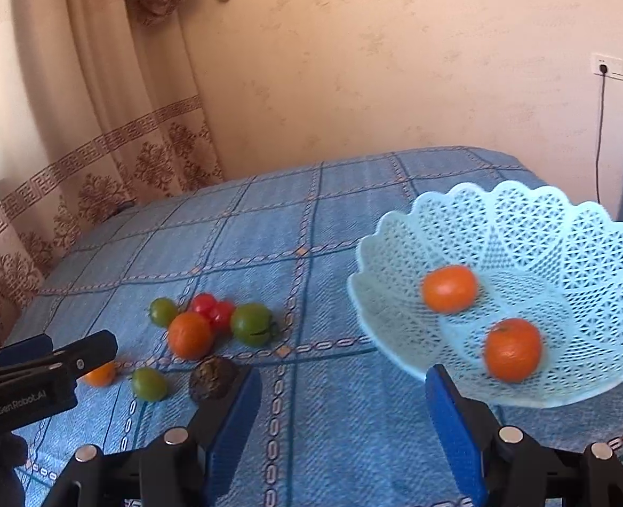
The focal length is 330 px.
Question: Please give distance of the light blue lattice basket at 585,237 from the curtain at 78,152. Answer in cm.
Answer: approx. 88 cm

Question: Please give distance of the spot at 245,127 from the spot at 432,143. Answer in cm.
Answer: approx. 66 cm

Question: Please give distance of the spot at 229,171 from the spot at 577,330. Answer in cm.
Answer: approx. 122 cm

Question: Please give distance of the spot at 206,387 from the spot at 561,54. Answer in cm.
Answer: approx. 136 cm

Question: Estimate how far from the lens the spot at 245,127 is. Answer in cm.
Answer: approx. 111 cm

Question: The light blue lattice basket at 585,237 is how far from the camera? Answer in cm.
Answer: approx. 20 cm

